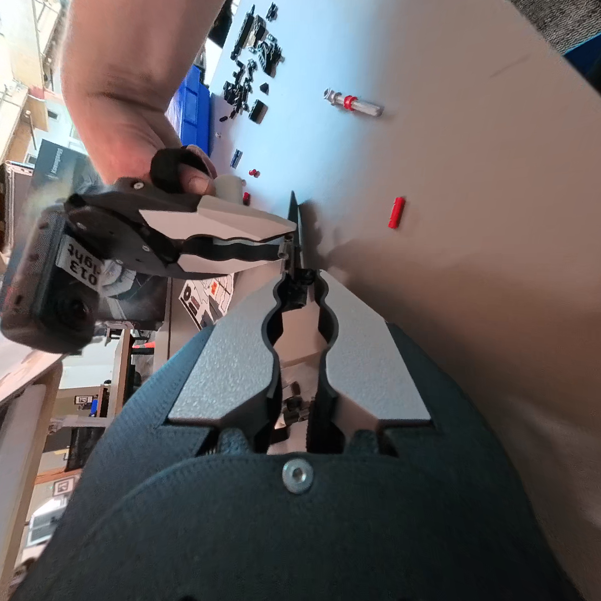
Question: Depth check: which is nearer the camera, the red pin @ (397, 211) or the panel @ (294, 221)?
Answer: That's the red pin.

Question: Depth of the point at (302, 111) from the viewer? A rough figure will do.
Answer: It's about 220 millimetres away.

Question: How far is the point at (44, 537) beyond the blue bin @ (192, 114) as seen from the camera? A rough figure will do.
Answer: Around 1859 millimetres, I think.

